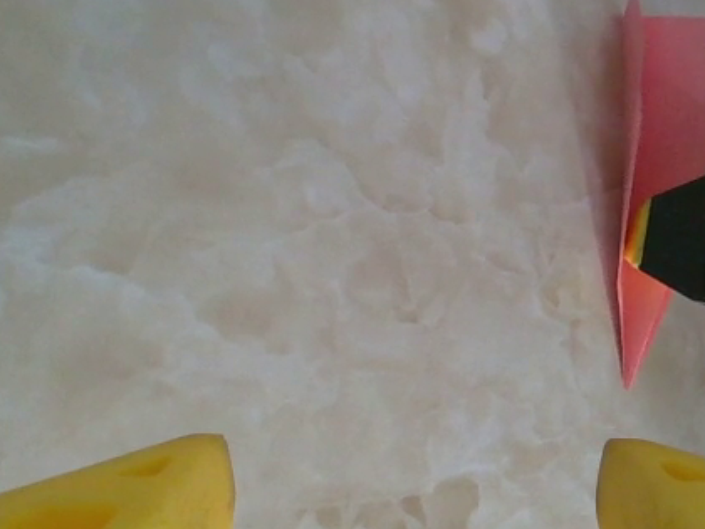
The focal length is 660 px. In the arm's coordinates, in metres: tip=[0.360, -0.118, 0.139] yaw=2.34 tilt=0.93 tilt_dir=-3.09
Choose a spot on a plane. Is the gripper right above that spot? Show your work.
Plane: at (677, 89)
Where the gripper would land: (125, 412)
Error right in the picture ≈ 0.267 m
Error up in the picture ≈ 0.161 m
Picture right, in the arm's axes = (cos(yaw), sin(yaw)) = (cos(2.34), sin(2.34)) = (-0.696, 0.718)
Picture up, in the arm's axes = (-sin(yaw), cos(yaw)) = (-0.718, -0.696)
Move = error right × picture right + error up × picture up = 0.267 × (-0.696, 0.718) + 0.161 × (-0.718, -0.696) = (-0.301, 0.080) m
Target = tip + move = (0.360, -0.118) + (-0.301, 0.080) = (0.059, -0.038) m
Distance to move = √((-0.301)² + 0.080²) = 0.311 m
Lined up (within 0.02 m)? 0.311 ≥ 0.02, so no
